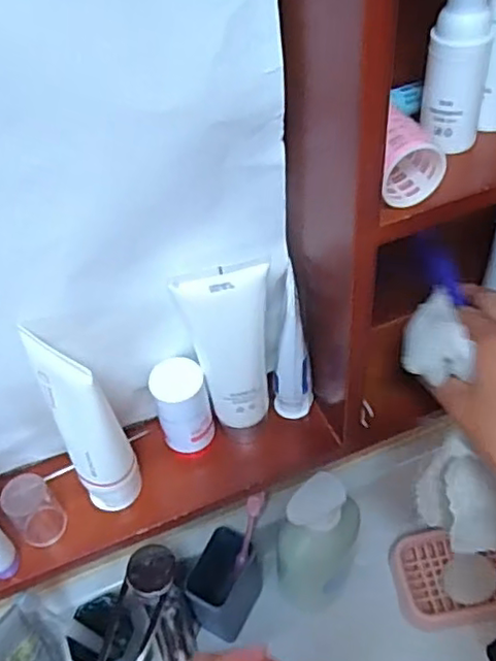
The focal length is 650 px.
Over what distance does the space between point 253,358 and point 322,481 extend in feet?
0.539

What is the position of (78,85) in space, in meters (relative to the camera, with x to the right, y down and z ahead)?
(-0.074, -0.107, 0.283)

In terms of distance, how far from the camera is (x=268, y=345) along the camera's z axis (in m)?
0.454

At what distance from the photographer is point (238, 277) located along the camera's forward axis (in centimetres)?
38.0

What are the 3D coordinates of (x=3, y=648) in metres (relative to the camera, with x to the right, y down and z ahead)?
(-0.200, 0.260, 0.536)

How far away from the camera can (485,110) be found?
358mm

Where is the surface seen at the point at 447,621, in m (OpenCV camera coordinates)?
(0.195, 0.285, 0.646)

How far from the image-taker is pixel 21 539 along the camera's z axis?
0.430 metres

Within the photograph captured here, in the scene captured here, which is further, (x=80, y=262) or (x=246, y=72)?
(x=80, y=262)

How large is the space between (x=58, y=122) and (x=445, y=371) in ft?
0.878

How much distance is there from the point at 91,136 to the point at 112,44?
42 millimetres

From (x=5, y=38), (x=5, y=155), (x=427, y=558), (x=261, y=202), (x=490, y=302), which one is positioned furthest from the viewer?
(x=427, y=558)

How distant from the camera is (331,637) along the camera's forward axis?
0.686 metres

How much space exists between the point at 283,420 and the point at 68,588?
0.298m

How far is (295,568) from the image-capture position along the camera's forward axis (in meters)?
0.591

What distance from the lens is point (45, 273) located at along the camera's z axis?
351mm

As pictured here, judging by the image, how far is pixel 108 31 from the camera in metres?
0.276

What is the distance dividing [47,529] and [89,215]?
0.230 meters

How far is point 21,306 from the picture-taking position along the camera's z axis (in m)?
0.361

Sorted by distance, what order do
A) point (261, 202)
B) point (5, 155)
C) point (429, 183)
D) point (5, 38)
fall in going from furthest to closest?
point (261, 202)
point (429, 183)
point (5, 155)
point (5, 38)

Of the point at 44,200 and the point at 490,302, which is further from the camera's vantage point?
the point at 490,302

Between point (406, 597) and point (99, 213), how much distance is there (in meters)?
0.515

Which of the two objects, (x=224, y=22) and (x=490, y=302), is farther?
(x=490, y=302)
